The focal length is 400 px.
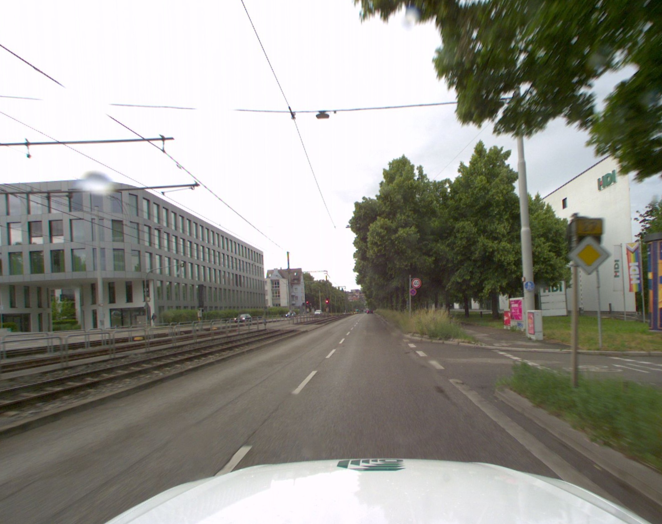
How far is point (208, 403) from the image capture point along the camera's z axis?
691 cm

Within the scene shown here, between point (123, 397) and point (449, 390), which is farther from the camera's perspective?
point (123, 397)

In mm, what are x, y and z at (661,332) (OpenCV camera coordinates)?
(12666, 2611, 14202)

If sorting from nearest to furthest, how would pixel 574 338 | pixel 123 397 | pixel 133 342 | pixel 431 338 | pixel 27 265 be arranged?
pixel 123 397, pixel 574 338, pixel 431 338, pixel 133 342, pixel 27 265

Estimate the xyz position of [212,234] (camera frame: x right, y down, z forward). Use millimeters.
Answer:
(-21970, -4784, 79432)

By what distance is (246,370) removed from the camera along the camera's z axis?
1073 cm

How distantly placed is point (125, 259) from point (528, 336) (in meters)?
49.5

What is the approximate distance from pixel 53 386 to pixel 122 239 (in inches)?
1823

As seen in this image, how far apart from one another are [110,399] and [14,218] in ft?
183

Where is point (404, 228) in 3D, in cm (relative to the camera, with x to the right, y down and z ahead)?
(526, -223, 2831)

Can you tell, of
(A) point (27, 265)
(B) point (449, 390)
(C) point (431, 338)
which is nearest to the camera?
(B) point (449, 390)

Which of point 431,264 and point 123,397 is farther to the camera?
point 431,264

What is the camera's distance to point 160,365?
12640 millimetres

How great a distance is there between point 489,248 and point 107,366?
2284cm

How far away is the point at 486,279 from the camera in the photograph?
27905mm

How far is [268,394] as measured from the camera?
743 cm

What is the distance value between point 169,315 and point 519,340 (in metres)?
43.8

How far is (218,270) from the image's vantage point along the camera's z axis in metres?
81.3

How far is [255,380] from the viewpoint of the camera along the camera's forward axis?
893 centimetres

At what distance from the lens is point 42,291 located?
59470mm

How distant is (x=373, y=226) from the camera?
91.3 feet

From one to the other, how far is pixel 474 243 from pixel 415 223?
4.66 metres

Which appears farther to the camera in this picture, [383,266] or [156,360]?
[383,266]
